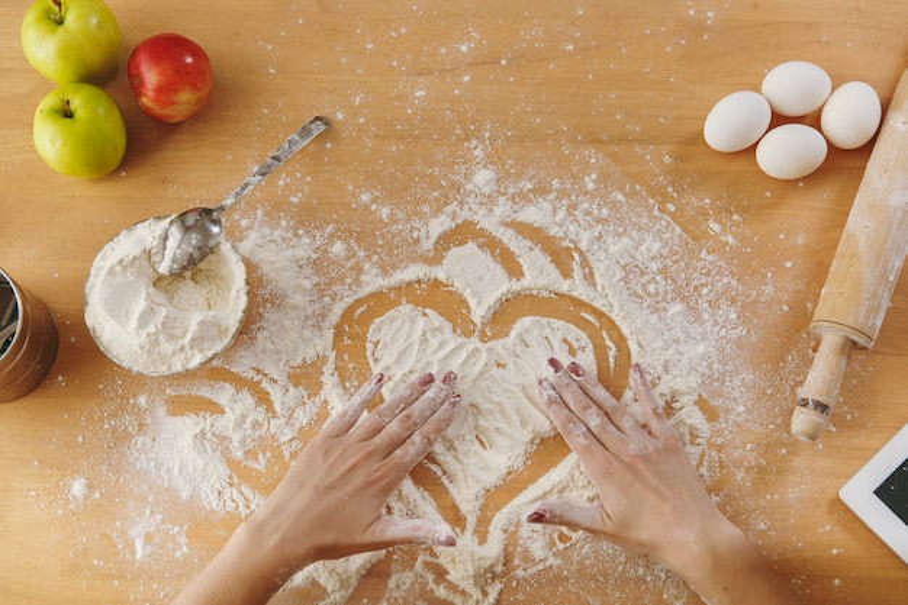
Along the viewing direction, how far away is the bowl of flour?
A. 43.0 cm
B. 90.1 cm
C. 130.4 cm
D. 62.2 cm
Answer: B. 90.1 cm
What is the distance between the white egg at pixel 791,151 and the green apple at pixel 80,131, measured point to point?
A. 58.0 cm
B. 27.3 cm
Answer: A. 58.0 cm
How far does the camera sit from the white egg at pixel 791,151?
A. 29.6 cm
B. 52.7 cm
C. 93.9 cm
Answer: C. 93.9 cm
